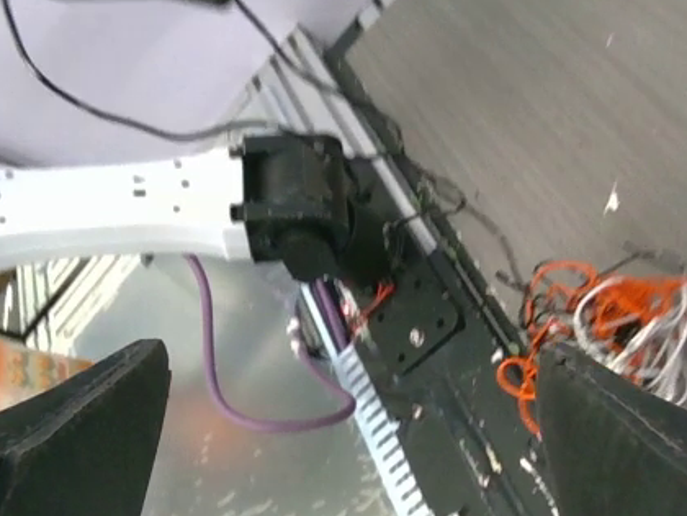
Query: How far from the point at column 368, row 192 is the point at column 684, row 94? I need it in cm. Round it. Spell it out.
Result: Twenty-six centimetres.
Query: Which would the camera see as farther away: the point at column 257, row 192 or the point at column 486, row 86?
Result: The point at column 486, row 86.
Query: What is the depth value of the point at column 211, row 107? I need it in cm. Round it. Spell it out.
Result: Seventy-nine centimetres.
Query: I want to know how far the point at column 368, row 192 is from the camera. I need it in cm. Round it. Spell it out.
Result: Sixty centimetres.
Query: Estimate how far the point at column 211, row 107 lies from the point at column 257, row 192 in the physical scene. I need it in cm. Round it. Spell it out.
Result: Thirty-six centimetres.
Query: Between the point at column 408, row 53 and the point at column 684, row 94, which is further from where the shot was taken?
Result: The point at column 408, row 53.
